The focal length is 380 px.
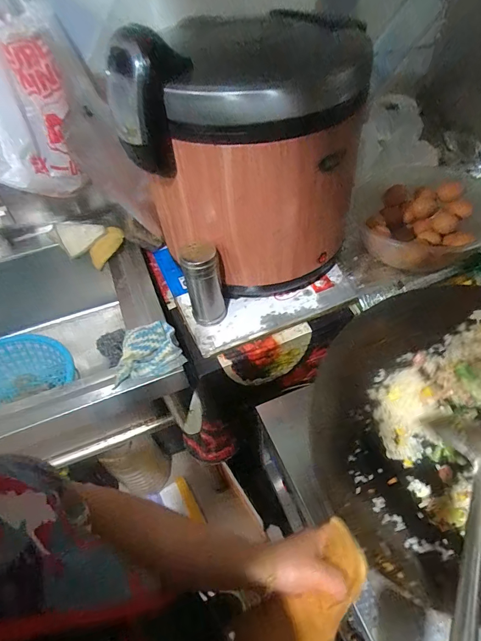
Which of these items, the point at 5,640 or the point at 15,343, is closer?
the point at 5,640

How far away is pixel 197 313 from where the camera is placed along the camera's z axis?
2.301ft

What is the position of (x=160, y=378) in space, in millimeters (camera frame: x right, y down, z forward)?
(-131, 98, 620)

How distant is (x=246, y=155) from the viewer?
527 millimetres

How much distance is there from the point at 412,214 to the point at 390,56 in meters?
0.501

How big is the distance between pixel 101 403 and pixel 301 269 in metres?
0.414

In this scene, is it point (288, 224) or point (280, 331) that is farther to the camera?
point (280, 331)

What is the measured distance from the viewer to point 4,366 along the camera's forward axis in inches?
35.46

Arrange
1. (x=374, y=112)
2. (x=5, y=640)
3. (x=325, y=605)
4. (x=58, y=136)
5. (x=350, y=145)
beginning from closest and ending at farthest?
(x=5, y=640) → (x=325, y=605) → (x=350, y=145) → (x=58, y=136) → (x=374, y=112)

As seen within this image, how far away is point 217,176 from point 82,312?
0.618 meters

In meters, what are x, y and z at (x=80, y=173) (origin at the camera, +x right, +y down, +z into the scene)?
(-0.302, -0.276, 0.751)

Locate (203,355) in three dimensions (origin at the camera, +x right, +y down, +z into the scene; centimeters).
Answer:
(-6.6, 6.5, 68.5)

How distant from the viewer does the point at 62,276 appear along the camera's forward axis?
3.068 feet

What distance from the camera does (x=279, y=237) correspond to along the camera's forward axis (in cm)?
63.0

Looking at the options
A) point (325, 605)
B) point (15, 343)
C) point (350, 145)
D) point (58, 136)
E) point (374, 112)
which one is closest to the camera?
point (325, 605)

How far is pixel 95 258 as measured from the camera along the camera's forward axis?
869 mm

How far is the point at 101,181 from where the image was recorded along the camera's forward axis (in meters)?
0.776

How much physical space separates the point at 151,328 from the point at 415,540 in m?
0.508

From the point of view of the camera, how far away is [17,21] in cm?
59.9

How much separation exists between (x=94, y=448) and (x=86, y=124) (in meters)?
0.627

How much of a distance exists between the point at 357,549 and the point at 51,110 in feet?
2.581

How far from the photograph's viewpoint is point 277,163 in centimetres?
54.0

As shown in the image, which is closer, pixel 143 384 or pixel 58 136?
pixel 143 384
